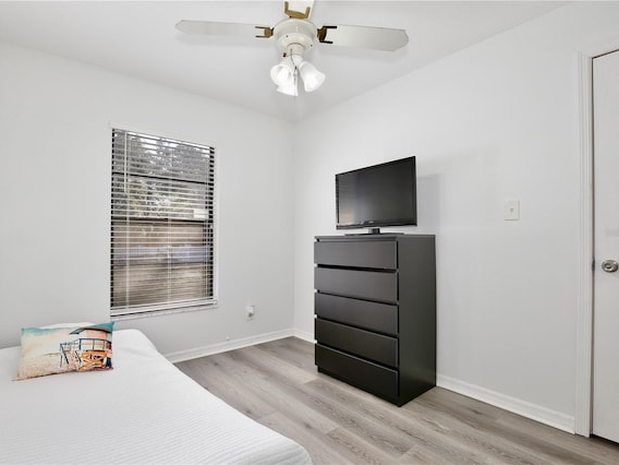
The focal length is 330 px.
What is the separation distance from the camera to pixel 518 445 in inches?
70.9

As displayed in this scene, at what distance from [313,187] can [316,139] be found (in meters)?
0.53

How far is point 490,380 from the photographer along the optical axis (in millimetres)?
2291

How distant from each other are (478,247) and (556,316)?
587 mm

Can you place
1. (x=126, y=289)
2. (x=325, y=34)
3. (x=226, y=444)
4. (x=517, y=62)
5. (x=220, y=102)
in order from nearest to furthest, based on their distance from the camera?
(x=226, y=444)
(x=325, y=34)
(x=517, y=62)
(x=126, y=289)
(x=220, y=102)

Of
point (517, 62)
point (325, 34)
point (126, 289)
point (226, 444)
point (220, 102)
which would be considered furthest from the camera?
point (220, 102)

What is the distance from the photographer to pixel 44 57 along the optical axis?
2345 millimetres

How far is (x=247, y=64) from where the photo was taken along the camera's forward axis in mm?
2588

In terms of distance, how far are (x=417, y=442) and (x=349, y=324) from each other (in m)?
0.88

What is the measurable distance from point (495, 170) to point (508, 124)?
0.30 meters

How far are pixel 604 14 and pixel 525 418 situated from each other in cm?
236

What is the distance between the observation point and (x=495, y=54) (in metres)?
2.29

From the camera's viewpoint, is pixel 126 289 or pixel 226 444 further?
pixel 126 289

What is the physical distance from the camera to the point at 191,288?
311 centimetres

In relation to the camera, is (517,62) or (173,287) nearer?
(517,62)

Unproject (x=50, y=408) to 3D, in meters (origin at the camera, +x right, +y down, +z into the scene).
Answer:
(-1.07, 0.73, 1.32)

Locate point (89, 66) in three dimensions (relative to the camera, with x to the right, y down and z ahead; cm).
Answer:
(-174, -131, 253)

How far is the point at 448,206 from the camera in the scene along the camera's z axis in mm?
2527

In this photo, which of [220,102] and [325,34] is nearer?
[325,34]

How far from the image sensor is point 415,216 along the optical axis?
236cm

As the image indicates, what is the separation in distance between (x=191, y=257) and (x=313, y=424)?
1859 mm

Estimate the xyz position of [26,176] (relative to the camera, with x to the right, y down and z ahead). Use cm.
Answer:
(-201, -40, 226)

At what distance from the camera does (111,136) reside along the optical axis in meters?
2.63
